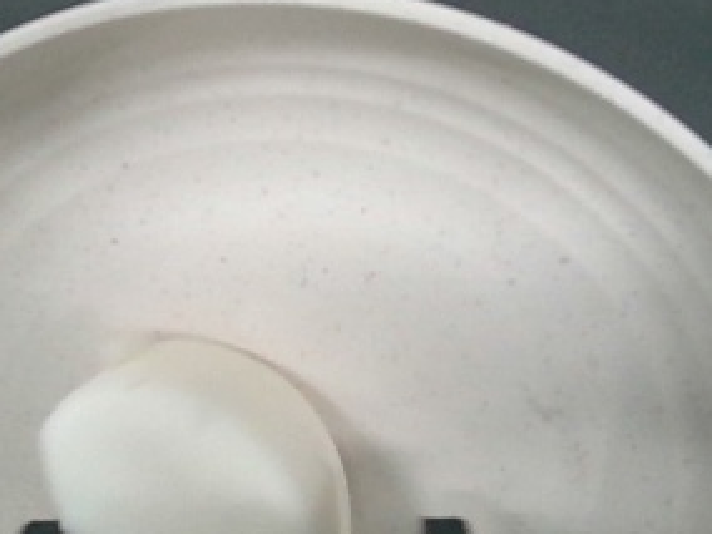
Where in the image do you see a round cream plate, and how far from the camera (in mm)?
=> (502, 256), 169 mm
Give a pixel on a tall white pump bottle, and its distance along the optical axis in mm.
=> I can't tell, because I don't see any tall white pump bottle.
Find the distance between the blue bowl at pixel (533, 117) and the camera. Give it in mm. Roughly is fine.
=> No blue bowl in view, so I can't say.
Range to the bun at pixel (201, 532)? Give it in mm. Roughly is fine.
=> 147 mm
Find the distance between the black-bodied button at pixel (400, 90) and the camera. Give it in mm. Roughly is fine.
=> This image doesn't seem to have a black-bodied button in it.
